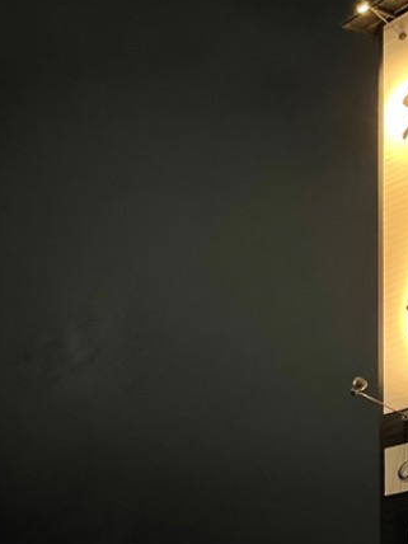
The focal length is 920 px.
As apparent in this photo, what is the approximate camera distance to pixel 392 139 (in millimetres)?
14994

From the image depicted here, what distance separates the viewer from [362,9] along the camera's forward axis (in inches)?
653

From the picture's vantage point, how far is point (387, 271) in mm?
13874

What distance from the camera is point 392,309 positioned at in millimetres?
13468

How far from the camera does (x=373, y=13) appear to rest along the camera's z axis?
16.6 m

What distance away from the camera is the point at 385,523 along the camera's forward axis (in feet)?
39.1

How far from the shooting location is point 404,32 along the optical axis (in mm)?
16102
